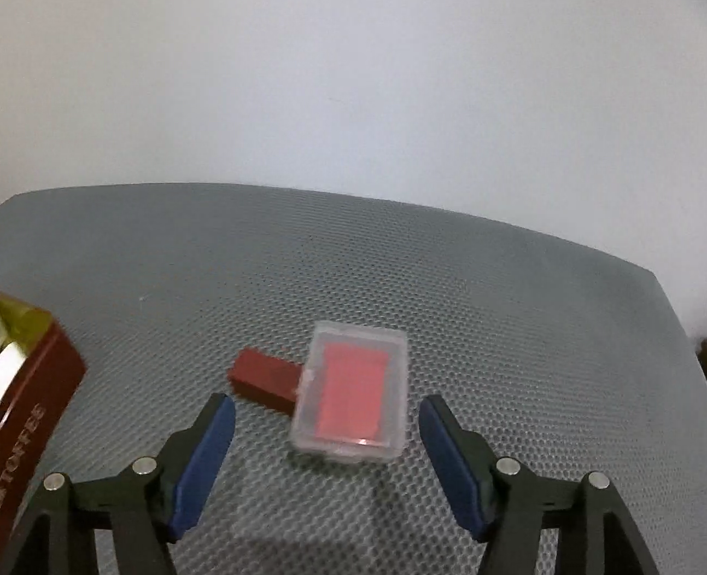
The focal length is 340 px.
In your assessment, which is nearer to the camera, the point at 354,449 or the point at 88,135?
the point at 354,449

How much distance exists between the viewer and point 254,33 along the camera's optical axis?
0.258 m

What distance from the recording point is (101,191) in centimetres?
34.1

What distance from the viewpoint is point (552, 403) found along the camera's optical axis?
179 millimetres

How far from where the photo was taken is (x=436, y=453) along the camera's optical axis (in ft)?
0.305

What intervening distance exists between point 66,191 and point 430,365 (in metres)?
0.527

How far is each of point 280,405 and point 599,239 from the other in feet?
1.463

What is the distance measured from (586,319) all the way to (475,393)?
142mm

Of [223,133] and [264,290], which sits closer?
[264,290]

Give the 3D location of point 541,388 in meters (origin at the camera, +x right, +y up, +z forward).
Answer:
(0.124, -0.063, 0.188)

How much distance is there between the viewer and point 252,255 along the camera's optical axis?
10.36 inches

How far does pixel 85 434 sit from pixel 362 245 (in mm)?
249

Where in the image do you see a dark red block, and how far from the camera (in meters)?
[263,378], 0.166 meters

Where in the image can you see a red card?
(354, 403)

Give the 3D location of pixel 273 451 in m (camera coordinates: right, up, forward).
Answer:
(-0.040, -0.085, 0.156)

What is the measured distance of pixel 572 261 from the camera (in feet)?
0.987

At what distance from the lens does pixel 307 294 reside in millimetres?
236

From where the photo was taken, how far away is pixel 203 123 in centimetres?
32.3

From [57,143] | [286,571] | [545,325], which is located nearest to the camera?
[286,571]
